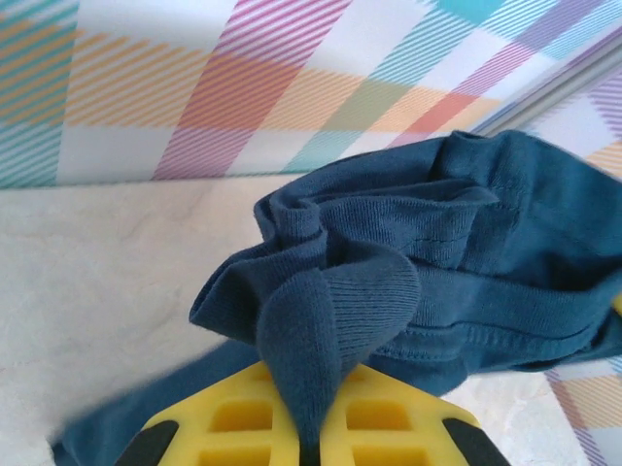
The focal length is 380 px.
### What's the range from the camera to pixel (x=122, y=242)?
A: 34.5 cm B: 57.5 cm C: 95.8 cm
A

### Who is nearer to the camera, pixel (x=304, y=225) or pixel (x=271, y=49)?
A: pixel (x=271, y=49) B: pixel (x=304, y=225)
B

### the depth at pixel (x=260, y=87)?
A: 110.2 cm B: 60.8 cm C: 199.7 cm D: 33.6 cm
D

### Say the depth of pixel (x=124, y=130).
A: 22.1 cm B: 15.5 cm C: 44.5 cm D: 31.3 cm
D

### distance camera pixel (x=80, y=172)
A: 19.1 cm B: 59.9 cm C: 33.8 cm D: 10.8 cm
C

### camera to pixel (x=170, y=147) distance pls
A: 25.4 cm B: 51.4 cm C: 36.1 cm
C

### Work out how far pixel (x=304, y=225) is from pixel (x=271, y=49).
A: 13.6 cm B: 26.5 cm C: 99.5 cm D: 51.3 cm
B

